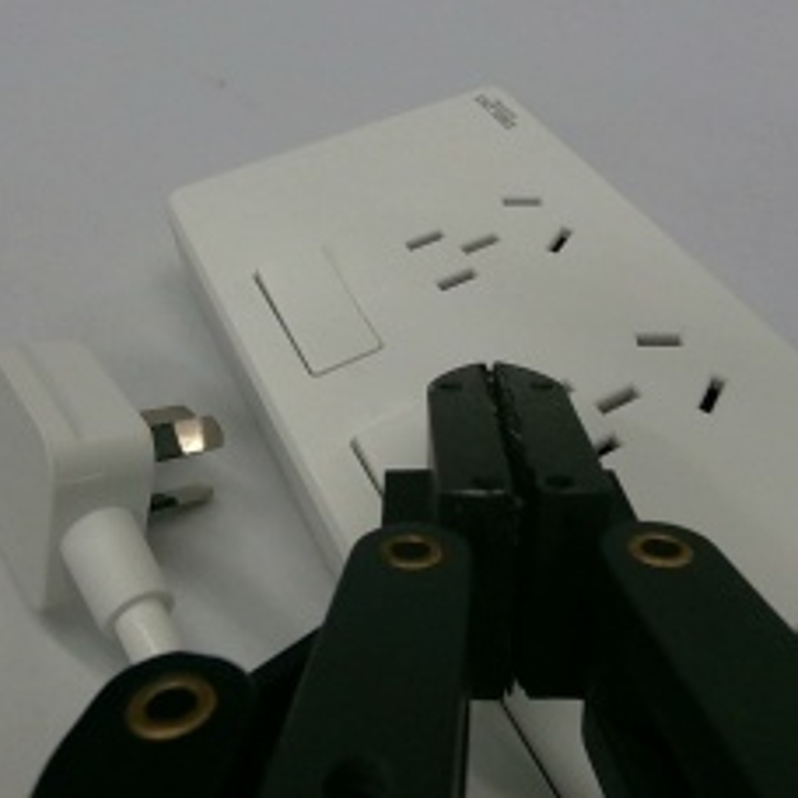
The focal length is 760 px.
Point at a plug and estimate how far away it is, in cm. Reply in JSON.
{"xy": [71, 453], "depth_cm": 10.7}
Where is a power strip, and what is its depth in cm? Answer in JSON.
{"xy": [425, 246], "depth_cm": 14.8}
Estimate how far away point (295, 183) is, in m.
0.163
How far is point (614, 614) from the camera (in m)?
0.068
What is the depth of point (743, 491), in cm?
11.4
